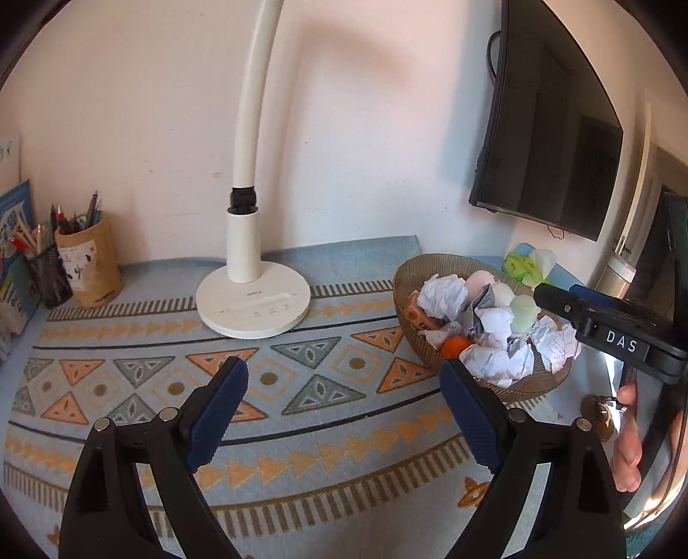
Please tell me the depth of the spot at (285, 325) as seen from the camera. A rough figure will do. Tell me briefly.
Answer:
Looks like 30 centimeters.
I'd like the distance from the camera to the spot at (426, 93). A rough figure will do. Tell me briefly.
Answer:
Approximately 35 centimeters.
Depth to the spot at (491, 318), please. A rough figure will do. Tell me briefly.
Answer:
Somewhere near 24 centimeters.
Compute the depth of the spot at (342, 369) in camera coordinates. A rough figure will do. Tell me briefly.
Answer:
About 28 centimeters from the camera.
